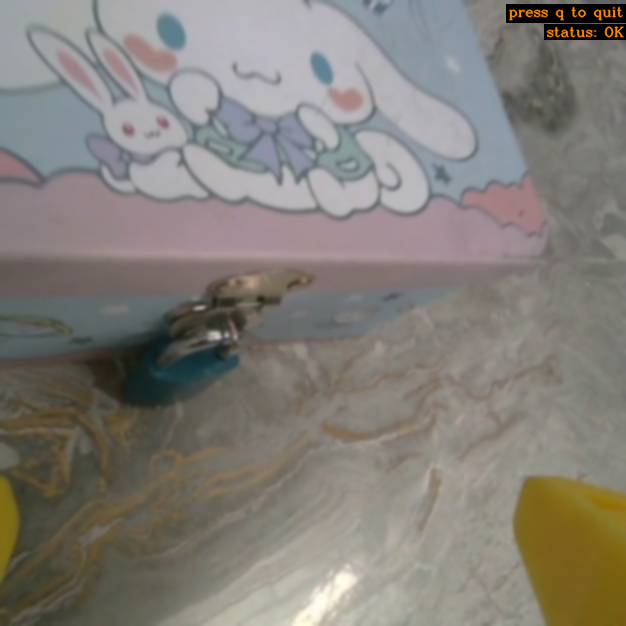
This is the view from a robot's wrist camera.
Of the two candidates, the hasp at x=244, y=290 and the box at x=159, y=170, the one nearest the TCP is the hasp.
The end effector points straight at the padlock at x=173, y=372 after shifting 2 cm left and 0 cm up.
